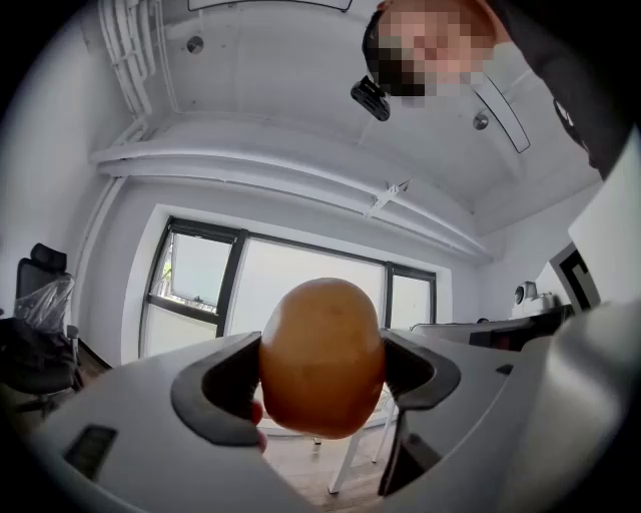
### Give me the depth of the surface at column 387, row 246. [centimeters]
Depth: 144.9 cm.

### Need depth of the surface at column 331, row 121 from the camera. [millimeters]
It's 1290 mm away.

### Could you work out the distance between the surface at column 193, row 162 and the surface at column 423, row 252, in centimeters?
Straight line: 236.1 cm.

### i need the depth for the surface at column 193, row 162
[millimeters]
About 798 mm.

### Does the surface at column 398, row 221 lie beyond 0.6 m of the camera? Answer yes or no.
Yes

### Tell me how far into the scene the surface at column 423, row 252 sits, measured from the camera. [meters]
Maybe 1.591 m.

